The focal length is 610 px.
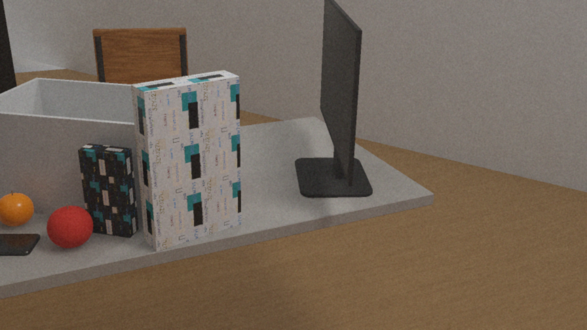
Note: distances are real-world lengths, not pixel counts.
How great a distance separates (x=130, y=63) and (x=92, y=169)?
1.79 meters

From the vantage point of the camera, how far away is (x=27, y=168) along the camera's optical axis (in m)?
1.25

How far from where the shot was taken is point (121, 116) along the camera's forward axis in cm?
144.8

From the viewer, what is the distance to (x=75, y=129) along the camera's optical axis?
3.921 feet

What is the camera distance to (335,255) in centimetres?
262.4

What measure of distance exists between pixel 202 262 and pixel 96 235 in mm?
1360

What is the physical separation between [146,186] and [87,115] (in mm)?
436

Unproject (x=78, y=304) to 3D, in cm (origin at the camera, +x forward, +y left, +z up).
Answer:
(226.4, 80.0, -52.2)

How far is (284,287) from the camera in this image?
94.15 inches

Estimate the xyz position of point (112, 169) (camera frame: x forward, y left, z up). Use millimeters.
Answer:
(1150, 343, -8)

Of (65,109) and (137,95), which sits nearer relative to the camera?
(137,95)

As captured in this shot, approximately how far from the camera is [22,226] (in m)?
1.24

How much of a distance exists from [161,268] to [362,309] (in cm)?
84.3

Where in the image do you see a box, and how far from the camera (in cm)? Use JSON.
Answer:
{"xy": [188, 156], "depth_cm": 113.1}

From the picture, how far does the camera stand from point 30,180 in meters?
1.26

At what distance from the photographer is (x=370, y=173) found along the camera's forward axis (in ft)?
4.98

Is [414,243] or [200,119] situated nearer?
[200,119]

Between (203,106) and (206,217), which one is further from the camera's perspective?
(206,217)

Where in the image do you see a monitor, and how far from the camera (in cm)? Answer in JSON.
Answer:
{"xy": [337, 112], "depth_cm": 135.2}
